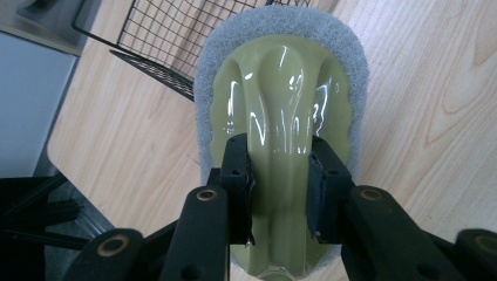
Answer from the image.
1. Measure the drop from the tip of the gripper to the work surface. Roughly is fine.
approximately 15 centimetres
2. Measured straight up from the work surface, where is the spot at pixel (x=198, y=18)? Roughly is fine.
approximately 0 centimetres
